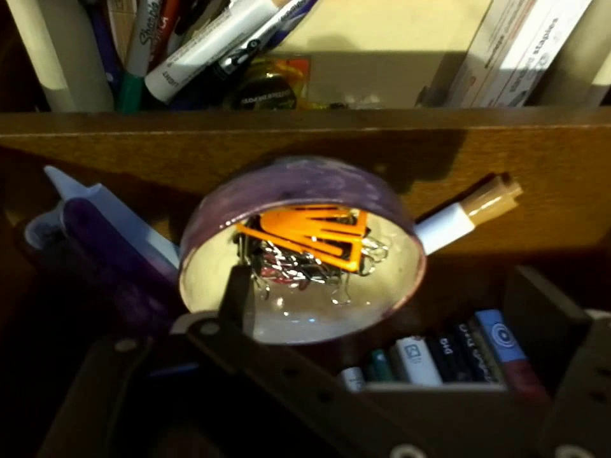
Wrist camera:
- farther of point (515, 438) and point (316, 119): point (316, 119)
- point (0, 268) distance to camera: 211 mm
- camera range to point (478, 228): 268 mm
